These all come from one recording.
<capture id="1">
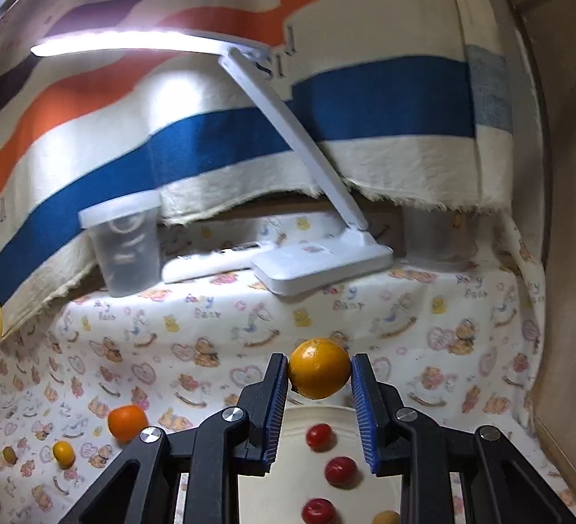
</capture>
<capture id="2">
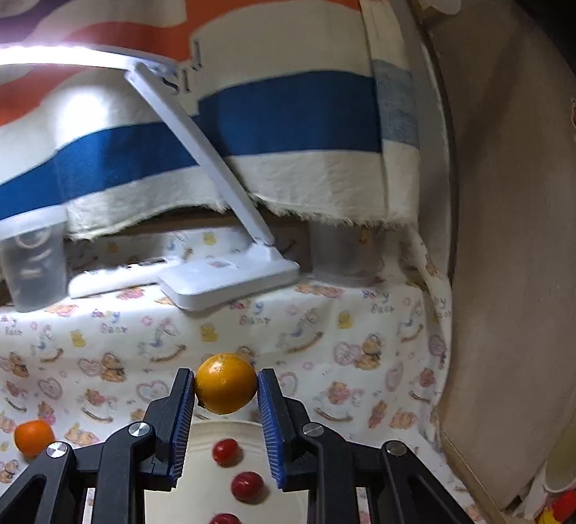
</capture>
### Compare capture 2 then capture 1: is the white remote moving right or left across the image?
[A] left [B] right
[B] right

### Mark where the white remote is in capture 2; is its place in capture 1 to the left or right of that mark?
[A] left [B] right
[B] right

